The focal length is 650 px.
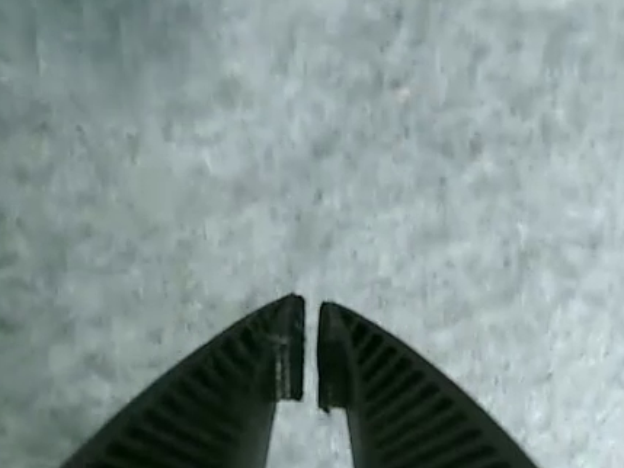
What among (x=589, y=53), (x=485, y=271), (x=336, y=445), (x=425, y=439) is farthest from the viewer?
(x=336, y=445)

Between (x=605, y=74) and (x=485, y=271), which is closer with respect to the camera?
(x=605, y=74)

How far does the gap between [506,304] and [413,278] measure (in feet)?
0.109

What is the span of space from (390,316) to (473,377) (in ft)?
0.126

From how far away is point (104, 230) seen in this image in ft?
0.726

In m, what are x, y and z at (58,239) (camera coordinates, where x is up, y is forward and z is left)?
(-0.001, 0.224, 0.083)

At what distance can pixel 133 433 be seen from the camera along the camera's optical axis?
91 millimetres

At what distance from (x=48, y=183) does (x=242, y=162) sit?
0.206ft

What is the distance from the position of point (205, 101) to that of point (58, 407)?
130 mm

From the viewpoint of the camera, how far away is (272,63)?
19.4 cm

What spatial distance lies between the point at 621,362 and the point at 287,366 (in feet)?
0.521

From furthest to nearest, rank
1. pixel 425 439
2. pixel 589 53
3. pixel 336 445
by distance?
pixel 336 445 → pixel 589 53 → pixel 425 439

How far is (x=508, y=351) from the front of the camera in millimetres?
228

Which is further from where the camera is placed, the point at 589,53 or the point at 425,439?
the point at 589,53

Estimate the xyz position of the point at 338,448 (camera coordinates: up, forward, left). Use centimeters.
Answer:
(-8.0, 25.0, -1.0)

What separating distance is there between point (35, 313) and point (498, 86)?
17.2 centimetres

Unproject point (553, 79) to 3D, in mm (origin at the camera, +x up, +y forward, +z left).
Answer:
(46, 189, -72)

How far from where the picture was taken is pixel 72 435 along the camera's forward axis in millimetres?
258

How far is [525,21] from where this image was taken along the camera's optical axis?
18.4 cm

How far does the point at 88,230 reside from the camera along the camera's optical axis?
22.2 centimetres

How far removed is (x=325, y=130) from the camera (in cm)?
20.1

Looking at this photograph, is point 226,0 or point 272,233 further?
point 272,233

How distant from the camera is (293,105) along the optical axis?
0.653ft
